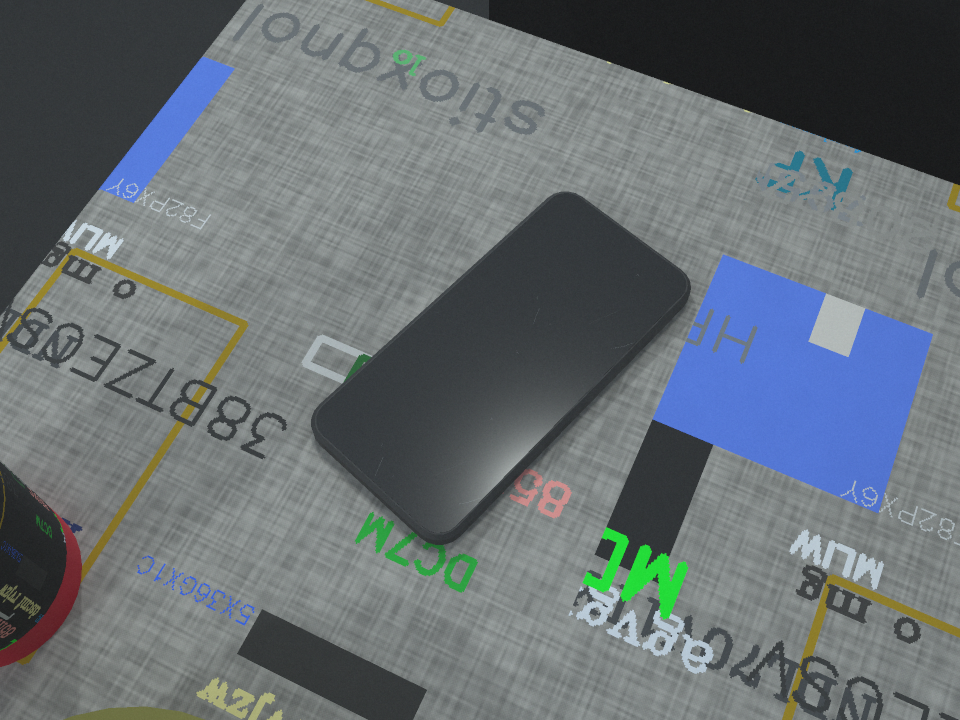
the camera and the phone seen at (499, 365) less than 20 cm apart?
No
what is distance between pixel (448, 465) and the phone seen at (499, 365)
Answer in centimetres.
4.2 cm
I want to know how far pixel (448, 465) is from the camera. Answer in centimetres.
35.7 cm
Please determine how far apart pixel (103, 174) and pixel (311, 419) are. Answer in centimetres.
124.9 cm
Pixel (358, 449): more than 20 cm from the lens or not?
Yes
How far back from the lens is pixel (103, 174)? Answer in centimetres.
148.7 cm
